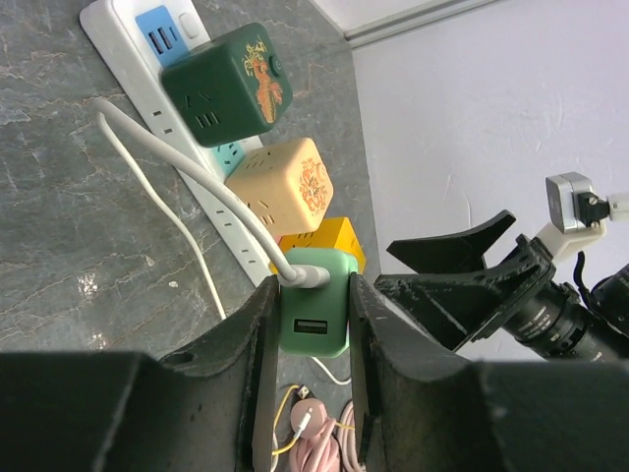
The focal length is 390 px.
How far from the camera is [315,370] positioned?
44.9cm

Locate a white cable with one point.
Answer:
(177, 162)

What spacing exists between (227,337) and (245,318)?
1.3 centimetres

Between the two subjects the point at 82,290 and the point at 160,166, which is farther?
the point at 160,166

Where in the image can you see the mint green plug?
(313, 315)

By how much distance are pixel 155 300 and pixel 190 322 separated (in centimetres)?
3.5

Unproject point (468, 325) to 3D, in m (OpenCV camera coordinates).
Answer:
(0.115, 0.069, 0.297)

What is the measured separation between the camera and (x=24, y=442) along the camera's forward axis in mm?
30

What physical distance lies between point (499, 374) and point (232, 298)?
0.31 metres

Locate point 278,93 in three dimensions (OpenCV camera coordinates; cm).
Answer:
(-2.8, -9.6, 25.6)

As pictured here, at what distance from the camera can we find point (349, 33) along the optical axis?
0.73 m

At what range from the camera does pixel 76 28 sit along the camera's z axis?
22.5 cm

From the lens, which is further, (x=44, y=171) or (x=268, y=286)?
(x=44, y=171)

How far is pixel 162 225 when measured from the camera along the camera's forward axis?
269 mm

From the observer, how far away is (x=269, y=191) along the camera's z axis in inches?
10.71

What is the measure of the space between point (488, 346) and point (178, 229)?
0.63 metres

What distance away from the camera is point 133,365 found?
35 millimetres

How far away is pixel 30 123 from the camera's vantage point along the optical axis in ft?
0.65
